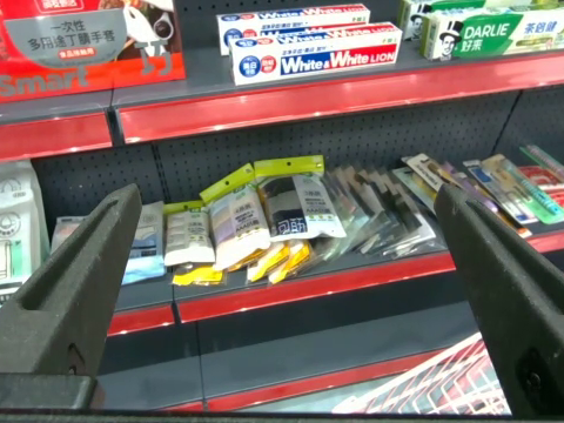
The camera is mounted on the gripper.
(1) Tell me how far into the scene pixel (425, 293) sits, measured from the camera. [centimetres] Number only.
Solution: 118.7
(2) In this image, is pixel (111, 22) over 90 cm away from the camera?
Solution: No.
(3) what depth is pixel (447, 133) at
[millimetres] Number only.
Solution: 1027
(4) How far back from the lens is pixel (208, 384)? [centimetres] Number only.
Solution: 101.9
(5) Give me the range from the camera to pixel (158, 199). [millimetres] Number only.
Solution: 903
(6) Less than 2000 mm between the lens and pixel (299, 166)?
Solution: Yes.
